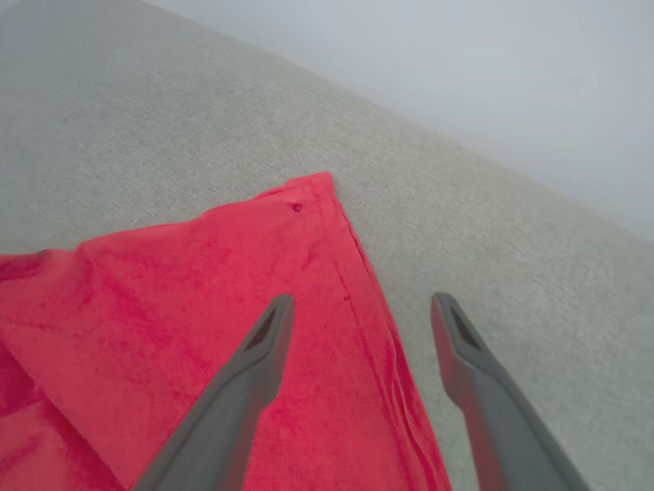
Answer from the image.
**How far off is the garment at pixel (x=191, y=286) from whoever took this picture, in cm? Answer in JSON.**
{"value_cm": 22.4}

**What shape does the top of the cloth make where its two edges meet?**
It comes to a pointed corner.

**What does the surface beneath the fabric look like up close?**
It has a fine, speckled grey texture.

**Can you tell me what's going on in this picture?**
A gripper's two grey fingers are held over a piece of red fabric lying on a plain greyish surface.

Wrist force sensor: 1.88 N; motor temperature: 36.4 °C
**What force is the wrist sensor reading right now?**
1.88 N

